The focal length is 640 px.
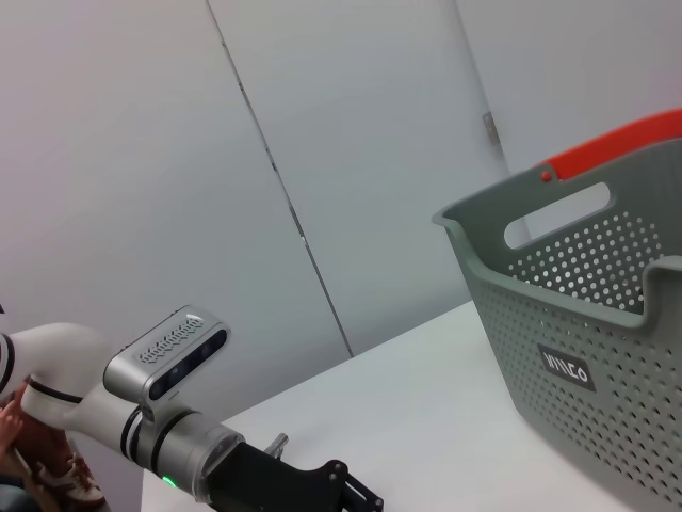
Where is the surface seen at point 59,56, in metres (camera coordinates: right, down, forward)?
(-0.354, -0.249, 0.800)

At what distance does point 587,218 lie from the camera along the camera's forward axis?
610 mm

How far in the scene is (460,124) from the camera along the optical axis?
0.901m

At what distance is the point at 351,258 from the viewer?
0.923 meters

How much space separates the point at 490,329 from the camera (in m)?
0.535

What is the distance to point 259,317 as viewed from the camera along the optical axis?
3.020 feet

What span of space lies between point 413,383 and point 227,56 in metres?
0.473

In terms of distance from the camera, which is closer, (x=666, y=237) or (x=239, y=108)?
(x=666, y=237)

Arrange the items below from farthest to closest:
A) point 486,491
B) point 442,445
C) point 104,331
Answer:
point 104,331 → point 442,445 → point 486,491

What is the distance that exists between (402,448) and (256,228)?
0.396m

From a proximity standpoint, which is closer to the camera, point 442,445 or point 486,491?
point 486,491

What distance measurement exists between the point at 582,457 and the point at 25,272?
0.717 meters

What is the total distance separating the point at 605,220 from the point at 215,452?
40.9 cm

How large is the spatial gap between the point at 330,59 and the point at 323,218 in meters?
0.212

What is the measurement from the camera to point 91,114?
822 millimetres

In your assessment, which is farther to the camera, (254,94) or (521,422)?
(254,94)

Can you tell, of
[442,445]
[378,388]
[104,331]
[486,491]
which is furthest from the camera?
[104,331]

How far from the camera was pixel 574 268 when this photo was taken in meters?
0.615

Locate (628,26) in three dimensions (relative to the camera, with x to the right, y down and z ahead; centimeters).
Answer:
(26.5, -22.0, 61.6)

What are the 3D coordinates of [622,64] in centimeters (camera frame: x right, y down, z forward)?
(27.1, -19.2, 64.3)

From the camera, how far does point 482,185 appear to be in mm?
928

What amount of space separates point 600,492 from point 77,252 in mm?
689

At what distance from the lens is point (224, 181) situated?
870 millimetres
